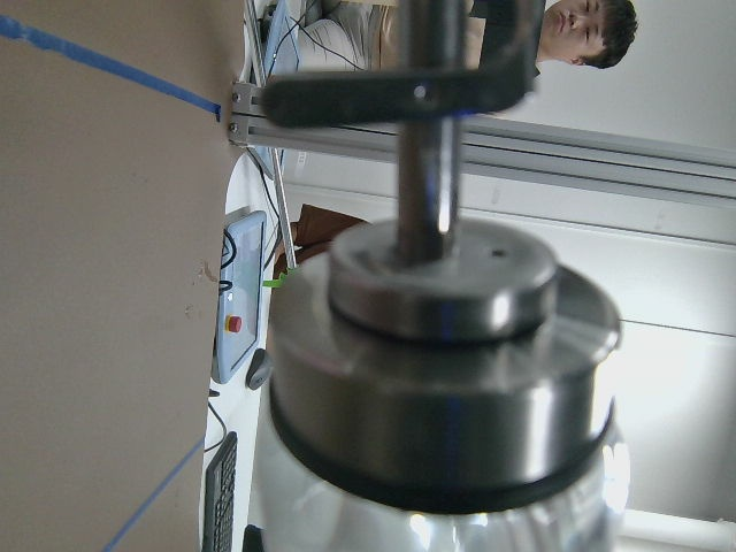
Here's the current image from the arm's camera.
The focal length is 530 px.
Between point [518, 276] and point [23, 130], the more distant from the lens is point [23, 130].
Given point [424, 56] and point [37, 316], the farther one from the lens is point [37, 316].
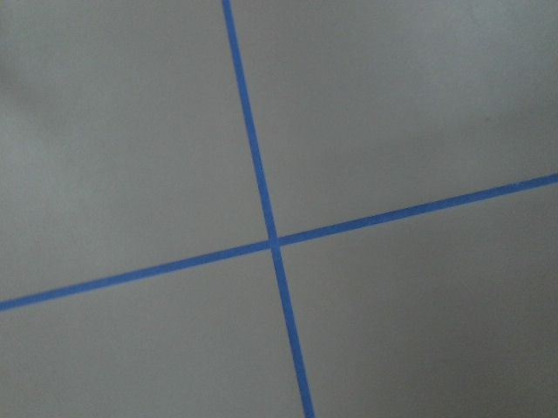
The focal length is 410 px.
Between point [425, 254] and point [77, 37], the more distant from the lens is point [77, 37].
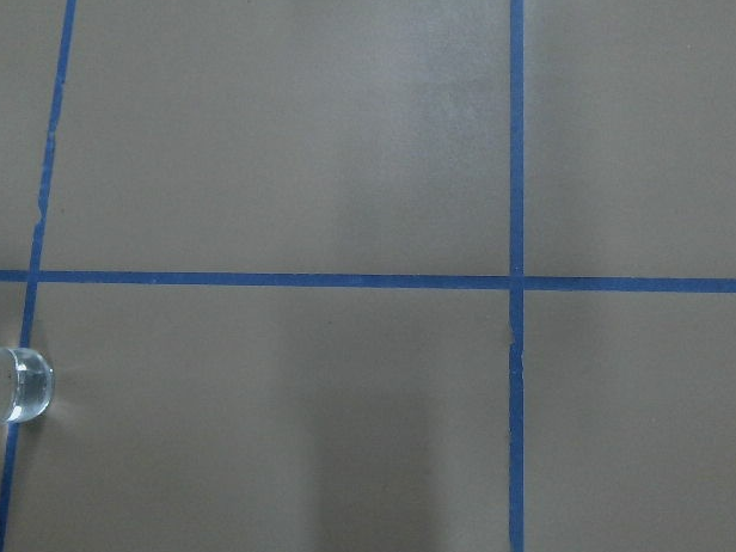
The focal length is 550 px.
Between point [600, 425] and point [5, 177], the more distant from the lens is point [5, 177].
